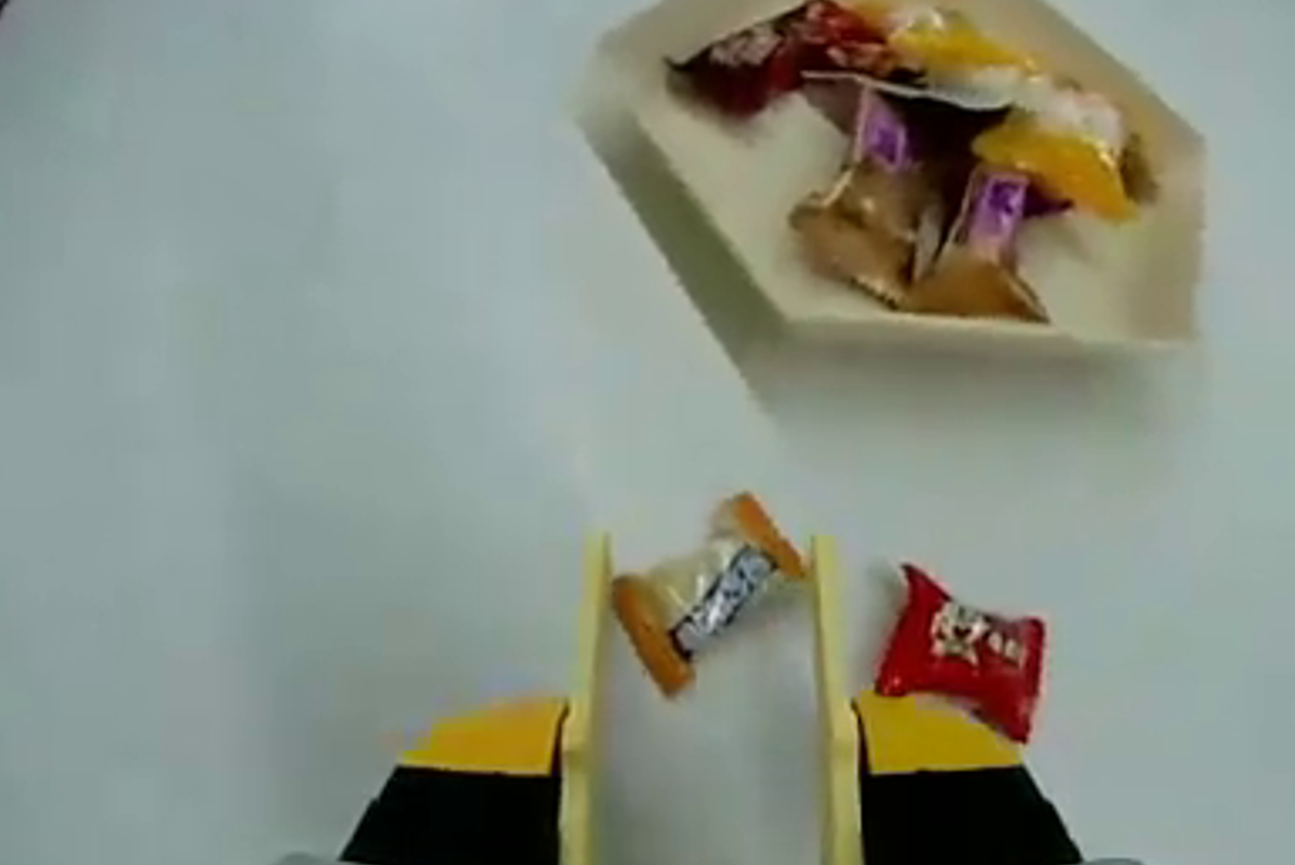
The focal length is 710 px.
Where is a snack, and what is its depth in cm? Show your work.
Position in the image: (687, 600)
Opposite edges: (633, 645), (785, 539)
Size in pixels = sqrt((785 - 633)**2 + (645 - 539)**2) = 185 px
Real size ~ 4.0 cm
Distance = focal length * real size / size in pixels = 710 * 4.0 / 185 = 15.4 cm
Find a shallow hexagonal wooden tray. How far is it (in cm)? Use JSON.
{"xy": [734, 176], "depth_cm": 21.3}
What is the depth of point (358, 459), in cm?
16.1
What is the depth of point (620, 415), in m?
0.174
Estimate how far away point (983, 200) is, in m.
0.179
